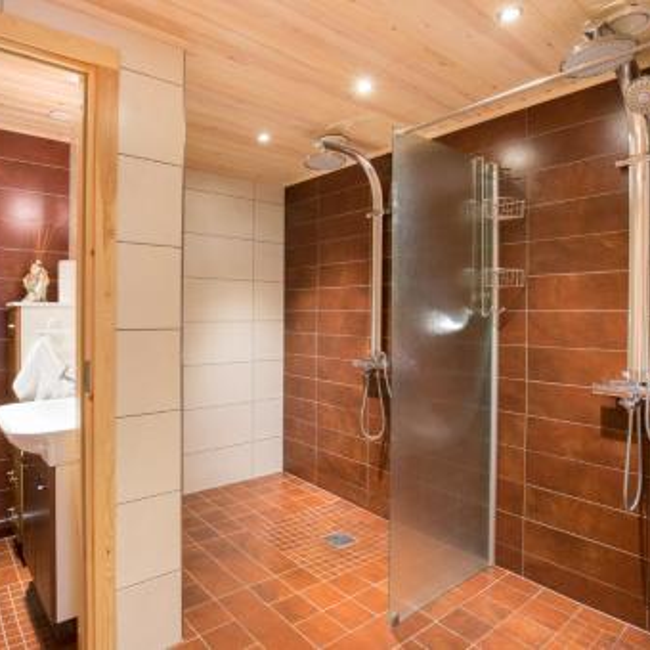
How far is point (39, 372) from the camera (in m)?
2.36
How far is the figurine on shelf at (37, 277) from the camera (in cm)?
262.9
